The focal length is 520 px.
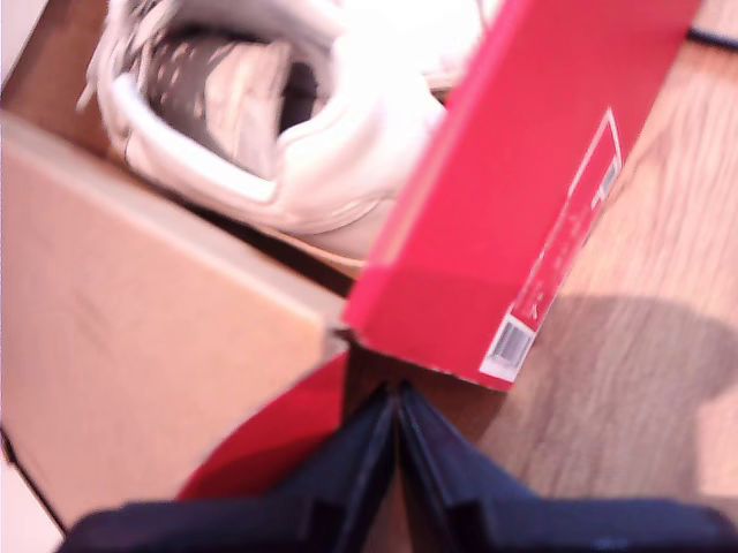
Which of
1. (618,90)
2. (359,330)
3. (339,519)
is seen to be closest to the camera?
(339,519)

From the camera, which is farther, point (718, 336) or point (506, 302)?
point (718, 336)

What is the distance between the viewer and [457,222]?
0.109m

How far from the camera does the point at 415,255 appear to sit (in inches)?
3.99

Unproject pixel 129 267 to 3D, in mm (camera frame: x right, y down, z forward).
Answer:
(-74, -6, 153)

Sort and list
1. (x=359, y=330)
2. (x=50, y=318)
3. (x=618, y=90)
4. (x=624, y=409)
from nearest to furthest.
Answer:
(x=359, y=330), (x=618, y=90), (x=624, y=409), (x=50, y=318)

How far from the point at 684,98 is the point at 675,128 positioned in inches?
0.48

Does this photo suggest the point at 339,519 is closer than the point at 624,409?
Yes

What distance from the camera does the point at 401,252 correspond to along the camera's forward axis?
98 millimetres

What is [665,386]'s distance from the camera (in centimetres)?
17.3

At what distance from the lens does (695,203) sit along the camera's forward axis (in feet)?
0.601

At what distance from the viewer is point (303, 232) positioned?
184 mm

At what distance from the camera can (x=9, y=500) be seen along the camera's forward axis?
0.277 m

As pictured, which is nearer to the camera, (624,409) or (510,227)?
(510,227)

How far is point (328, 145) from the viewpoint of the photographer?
0.148 metres

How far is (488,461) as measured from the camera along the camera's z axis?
0.299 ft

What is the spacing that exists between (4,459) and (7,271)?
0.136 meters

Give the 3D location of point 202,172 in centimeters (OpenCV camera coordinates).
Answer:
(-6.5, -4.2, 18.8)

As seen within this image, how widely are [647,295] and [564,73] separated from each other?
0.096m

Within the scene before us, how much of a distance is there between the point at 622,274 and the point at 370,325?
0.415 ft

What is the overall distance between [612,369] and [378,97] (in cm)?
12.0

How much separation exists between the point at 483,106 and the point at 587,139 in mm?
64

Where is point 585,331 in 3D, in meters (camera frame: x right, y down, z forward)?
(0.073, 0.016, 0.189)
